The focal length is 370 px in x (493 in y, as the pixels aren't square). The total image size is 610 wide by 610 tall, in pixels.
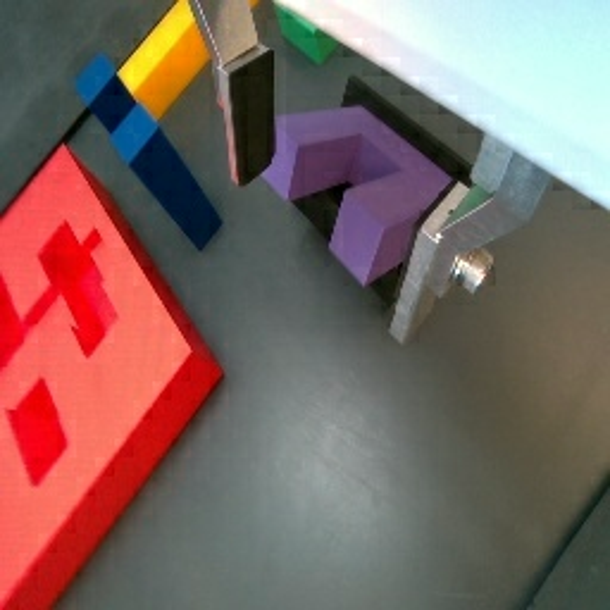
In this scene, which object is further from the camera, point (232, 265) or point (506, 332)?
point (232, 265)

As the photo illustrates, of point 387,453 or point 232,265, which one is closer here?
point 387,453

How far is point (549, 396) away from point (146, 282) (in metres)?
0.287

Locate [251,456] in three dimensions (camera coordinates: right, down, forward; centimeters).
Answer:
(-3.5, 8.4, 28.0)

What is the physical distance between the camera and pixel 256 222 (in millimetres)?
336

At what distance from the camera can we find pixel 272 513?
10.42 inches

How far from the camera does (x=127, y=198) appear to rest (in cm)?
38.9

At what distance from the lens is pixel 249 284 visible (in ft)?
1.054

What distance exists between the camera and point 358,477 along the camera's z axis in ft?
0.839

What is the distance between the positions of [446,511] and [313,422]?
0.098m

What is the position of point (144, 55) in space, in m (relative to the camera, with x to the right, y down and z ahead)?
(-0.160, -0.197, 0.385)

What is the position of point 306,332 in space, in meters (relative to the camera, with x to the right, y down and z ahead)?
(0.007, 0.015, 0.295)

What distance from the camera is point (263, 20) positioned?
0.365 metres

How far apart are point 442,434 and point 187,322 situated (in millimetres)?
202

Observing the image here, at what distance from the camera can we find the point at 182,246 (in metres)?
0.352

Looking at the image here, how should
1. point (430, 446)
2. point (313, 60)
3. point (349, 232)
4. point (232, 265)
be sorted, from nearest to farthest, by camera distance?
point (349, 232) < point (430, 446) < point (232, 265) < point (313, 60)

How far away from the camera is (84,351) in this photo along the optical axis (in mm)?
285

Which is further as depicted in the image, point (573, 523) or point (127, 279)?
point (127, 279)

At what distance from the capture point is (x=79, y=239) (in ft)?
1.031

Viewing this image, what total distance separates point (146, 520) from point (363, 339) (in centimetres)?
19.8

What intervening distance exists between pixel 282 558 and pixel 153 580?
0.330ft

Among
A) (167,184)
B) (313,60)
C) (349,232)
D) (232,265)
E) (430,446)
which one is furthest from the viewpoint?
(313,60)

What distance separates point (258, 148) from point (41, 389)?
0.900ft
